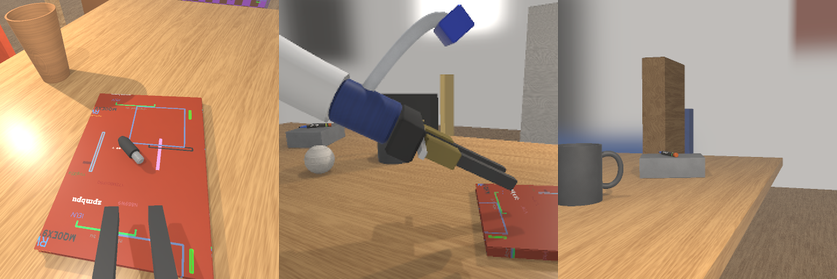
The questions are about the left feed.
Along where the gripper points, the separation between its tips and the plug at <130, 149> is 3.6in.
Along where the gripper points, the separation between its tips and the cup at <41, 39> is 9.1in.
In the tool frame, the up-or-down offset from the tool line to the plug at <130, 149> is 0.5in up.
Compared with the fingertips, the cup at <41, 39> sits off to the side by 5.5in to the left.
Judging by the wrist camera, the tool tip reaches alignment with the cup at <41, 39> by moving up.
